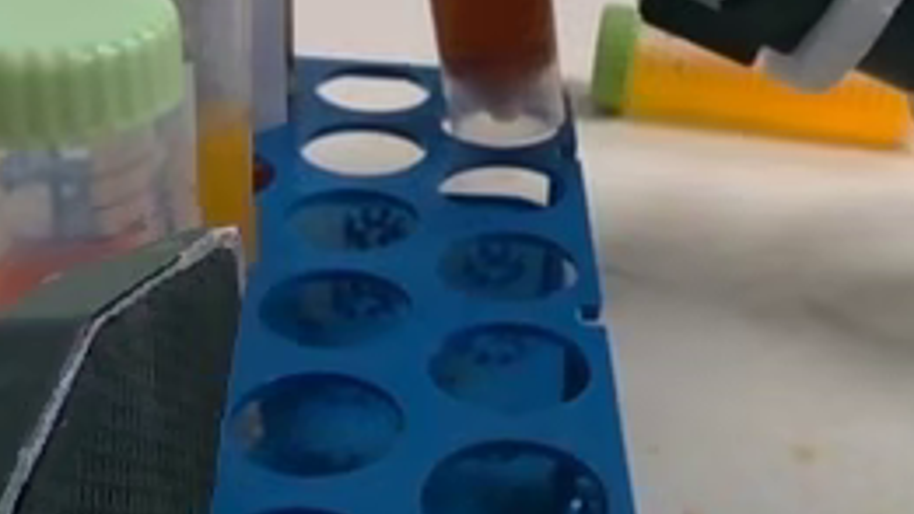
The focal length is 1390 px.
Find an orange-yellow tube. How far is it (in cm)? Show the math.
Location: (649, 78)
Endpoints: (598, 52), (903, 146)
Size in pixels = √((903 - 598)² + (146 - 52)²) = 319 px
Actual size ≈ 10.0 cm
Distance from the camera = focal length × actual size / size in pixels = 1390 × 10.0 / 319 = 43.6 cm
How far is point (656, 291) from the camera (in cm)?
34.7
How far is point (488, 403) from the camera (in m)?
0.236
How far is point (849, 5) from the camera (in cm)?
28.2
